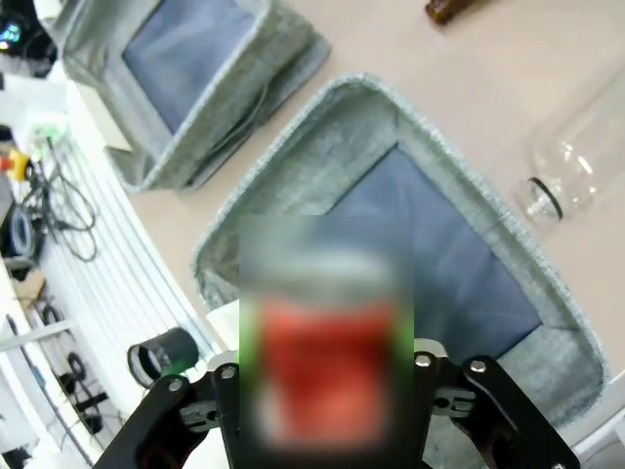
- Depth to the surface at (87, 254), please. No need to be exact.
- 26 in.
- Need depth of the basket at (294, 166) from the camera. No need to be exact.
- 11 in.
